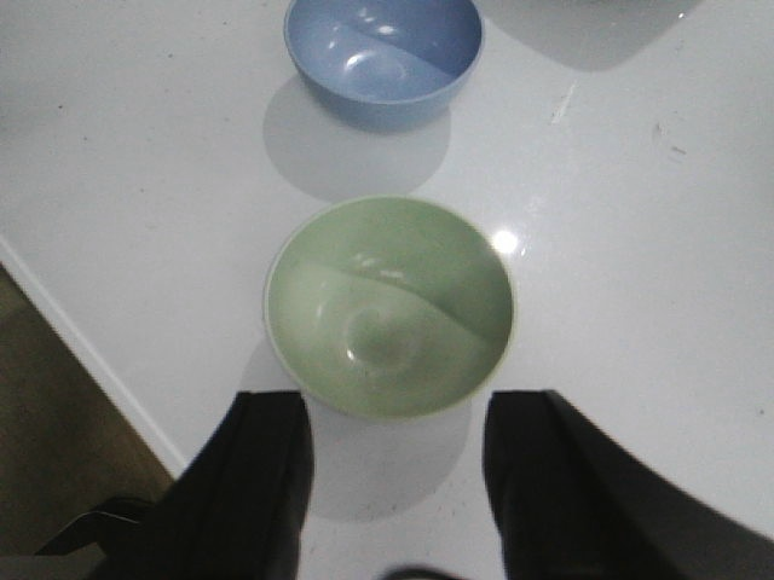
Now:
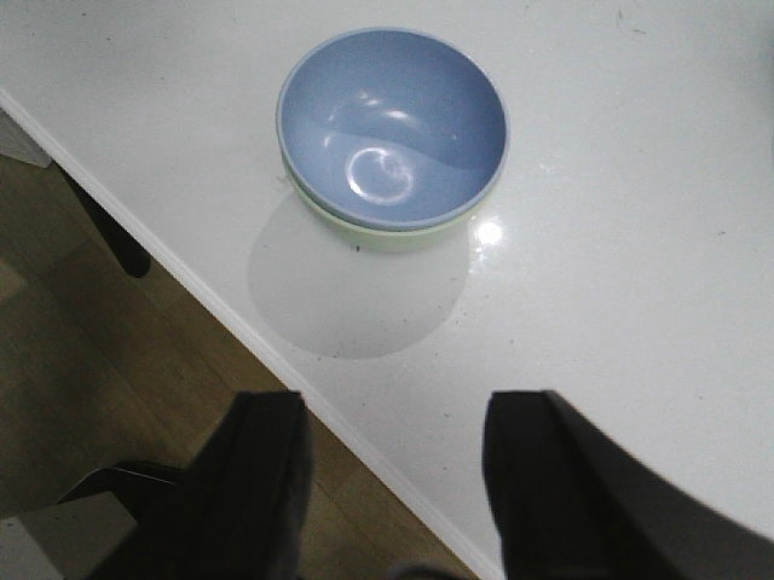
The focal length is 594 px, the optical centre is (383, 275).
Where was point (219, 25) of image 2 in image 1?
[214, 127]
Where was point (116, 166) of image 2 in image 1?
[89, 299]
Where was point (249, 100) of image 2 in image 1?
[241, 221]
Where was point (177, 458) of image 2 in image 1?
hidden
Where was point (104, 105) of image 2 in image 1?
[81, 222]
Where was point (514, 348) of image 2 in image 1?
hidden
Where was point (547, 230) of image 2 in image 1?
hidden
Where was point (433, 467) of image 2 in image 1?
out of view
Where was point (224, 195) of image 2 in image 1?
[205, 339]
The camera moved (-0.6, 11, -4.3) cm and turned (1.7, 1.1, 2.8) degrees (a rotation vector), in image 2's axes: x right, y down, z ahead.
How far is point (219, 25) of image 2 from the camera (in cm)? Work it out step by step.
In image 1: (214, 127)
Lens distortion: small
With the camera's turn undone = (214, 127) rotated by (-1.7, -1.1, -2.8) degrees = (196, 153)
Parallax in y = 153 - 25 = 128 px
Pixels from centre = 153 - 275 = -122 px
Depth = (focal length · move down - pixels from centre · move ahead) / parallax = (594 · 11 - (-122) · (-4.3)) / 128 = (6534 - 524.6) / 128 = 6009.4 / 128 = 46.9 cm
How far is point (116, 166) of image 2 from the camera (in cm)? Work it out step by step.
In image 1: (89, 299)
Lens distortion: small
With the camera's turn undone = (89, 299) rotated by (-1.7, -1.1, -2.8) degrees = (76, 332)
Parallax in y = 332 - 166 = 166 px
Pixels from centre = 332 - 275 = 57 px
Depth = (focal length · move down - pixels from centre · move ahead) / parallax = (594 · 11 - 57 · (-4.3)) / 166 = (6534 - (-245.1)) / 166 = 6779.1 / 166 = 40.8 cm
